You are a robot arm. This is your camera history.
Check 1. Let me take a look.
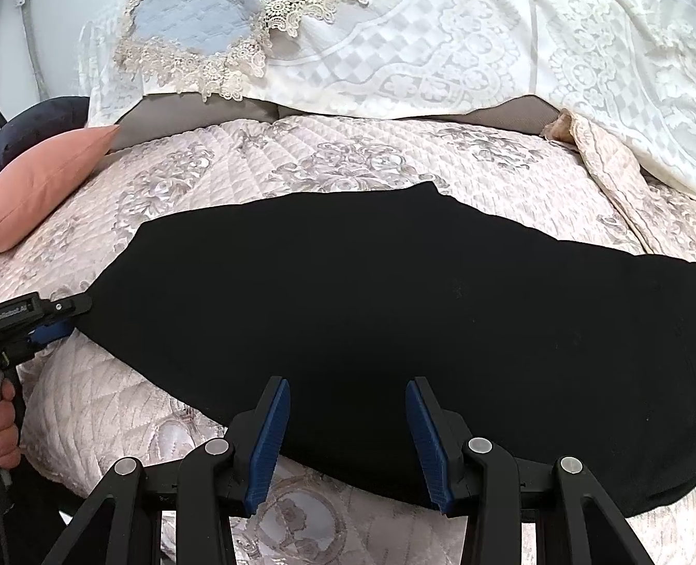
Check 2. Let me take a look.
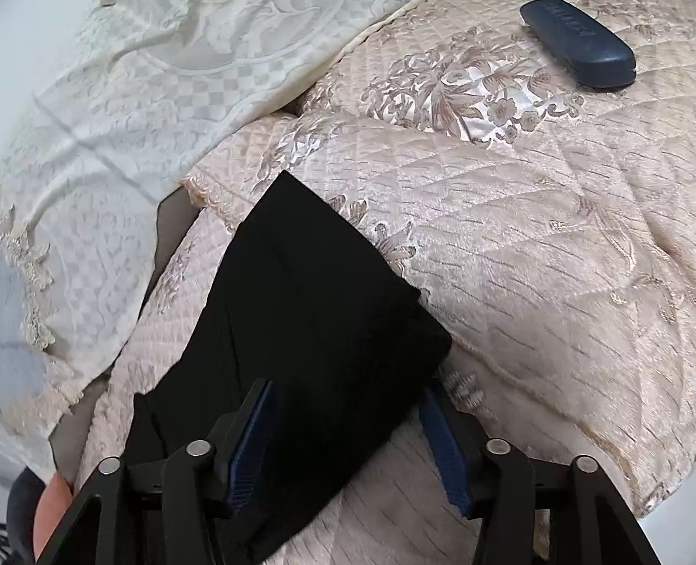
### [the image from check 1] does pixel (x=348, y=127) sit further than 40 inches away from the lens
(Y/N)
N

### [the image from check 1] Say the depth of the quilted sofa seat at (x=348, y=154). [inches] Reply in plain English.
Estimated at 14.8 inches.

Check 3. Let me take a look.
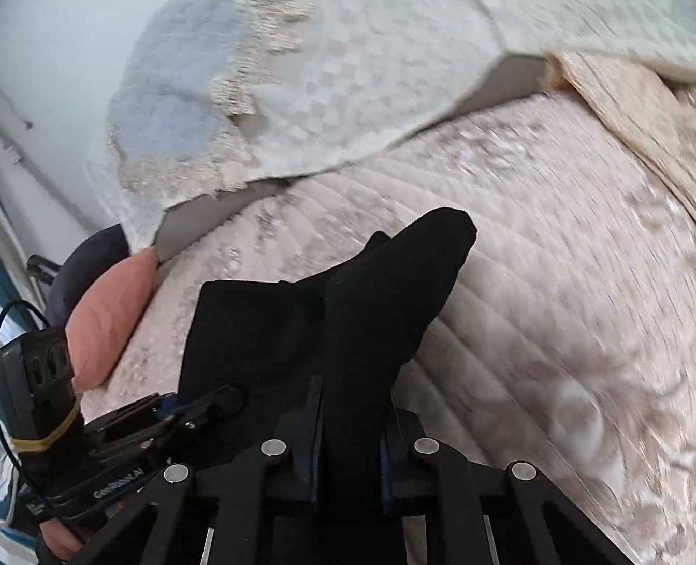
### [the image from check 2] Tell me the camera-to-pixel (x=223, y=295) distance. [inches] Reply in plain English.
The camera is 8.7 inches from pixel (x=223, y=295).

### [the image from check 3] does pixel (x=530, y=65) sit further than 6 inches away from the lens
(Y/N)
Y

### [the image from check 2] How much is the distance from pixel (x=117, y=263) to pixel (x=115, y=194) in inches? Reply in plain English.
5.0 inches

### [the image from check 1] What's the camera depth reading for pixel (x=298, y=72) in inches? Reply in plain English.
That's 19.0 inches.

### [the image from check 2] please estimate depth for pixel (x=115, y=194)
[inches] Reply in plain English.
The depth is 17.2 inches.

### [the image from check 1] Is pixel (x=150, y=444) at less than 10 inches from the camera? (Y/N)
Y

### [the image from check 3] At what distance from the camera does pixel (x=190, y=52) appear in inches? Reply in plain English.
The depth is 17.2 inches.

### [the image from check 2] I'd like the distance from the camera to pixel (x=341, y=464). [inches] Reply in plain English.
Somewhere near 4.7 inches.

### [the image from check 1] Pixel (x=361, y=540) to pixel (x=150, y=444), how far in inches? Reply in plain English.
Straight line: 5.0 inches.

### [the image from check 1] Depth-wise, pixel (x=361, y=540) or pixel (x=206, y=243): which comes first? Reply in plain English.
The closer one is pixel (x=361, y=540).

